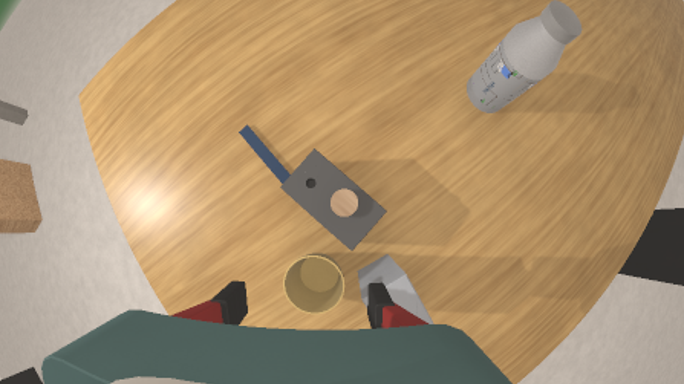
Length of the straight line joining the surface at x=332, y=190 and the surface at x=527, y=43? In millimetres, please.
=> 185 millimetres
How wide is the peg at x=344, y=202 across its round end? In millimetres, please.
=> 19 millimetres
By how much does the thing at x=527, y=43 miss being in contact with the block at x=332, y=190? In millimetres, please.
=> 153 millimetres
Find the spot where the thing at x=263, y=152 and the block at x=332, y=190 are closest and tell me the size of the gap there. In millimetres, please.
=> 13 millimetres
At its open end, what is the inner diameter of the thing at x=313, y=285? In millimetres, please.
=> 46 millimetres
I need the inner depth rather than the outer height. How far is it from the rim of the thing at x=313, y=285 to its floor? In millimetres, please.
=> 45 millimetres
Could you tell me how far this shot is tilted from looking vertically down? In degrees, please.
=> 4°
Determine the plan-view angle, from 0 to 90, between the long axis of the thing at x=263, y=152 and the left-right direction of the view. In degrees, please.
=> 48°
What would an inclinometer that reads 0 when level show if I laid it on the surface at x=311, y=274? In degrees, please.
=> 1°
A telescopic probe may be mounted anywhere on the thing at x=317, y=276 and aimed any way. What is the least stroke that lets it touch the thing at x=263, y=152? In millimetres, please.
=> 70 millimetres
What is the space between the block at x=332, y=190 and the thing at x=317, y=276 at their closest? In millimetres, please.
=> 18 millimetres
